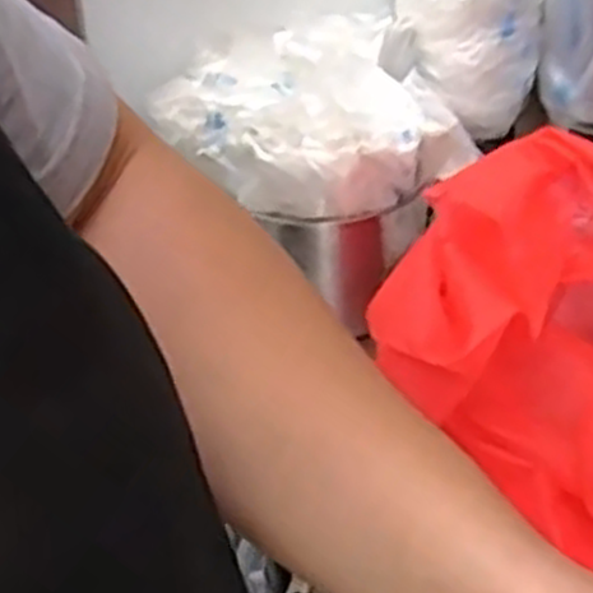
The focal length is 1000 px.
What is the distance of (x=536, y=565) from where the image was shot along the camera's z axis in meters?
0.322

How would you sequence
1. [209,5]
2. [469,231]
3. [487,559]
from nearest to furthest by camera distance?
1. [487,559]
2. [469,231]
3. [209,5]

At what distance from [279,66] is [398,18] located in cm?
9.8

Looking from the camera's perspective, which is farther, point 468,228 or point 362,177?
point 362,177

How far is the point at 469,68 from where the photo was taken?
0.629 meters

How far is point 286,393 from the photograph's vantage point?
346mm

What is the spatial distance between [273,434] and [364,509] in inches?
1.55

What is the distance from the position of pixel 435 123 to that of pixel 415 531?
30.7cm

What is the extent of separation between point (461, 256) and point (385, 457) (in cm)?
16.9

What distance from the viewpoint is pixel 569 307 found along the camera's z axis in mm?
635

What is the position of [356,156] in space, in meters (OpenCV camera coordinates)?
(0.034, -0.079, 0.564)

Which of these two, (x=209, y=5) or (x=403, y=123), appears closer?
(x=403, y=123)

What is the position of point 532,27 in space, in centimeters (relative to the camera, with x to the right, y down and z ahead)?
(15.5, -17.8, 64.0)

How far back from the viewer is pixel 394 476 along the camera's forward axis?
0.337m

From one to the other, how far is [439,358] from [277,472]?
138 mm

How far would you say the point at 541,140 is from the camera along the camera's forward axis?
51.9cm

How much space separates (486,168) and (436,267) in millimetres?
58

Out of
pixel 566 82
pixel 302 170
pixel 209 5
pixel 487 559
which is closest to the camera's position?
pixel 487 559

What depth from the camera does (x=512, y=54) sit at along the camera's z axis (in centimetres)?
63.8

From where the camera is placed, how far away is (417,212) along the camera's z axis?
0.640 m

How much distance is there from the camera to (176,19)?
0.722 meters

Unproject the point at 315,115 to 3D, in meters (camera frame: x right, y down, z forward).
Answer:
(0.011, -0.103, 0.566)

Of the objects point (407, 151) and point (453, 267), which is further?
point (407, 151)
